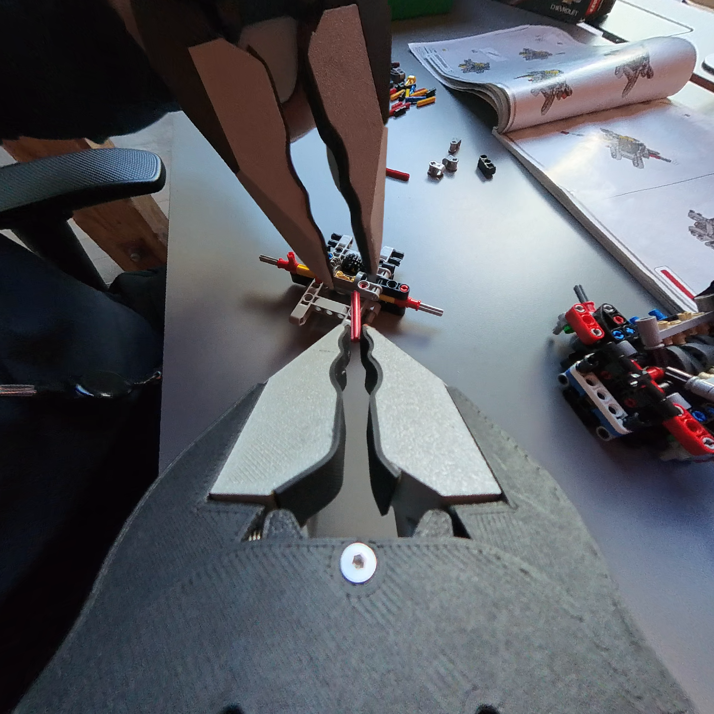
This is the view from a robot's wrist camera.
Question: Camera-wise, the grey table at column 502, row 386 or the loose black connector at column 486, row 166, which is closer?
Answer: grey table

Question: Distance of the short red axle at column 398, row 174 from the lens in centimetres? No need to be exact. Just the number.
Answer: 28

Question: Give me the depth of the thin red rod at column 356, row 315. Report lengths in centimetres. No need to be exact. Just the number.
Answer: 15

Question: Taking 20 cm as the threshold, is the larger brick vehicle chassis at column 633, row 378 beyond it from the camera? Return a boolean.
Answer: false

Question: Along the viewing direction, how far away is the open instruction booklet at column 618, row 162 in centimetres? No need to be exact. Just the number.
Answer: 26

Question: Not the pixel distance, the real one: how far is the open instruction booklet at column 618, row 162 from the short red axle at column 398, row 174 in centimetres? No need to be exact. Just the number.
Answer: 19

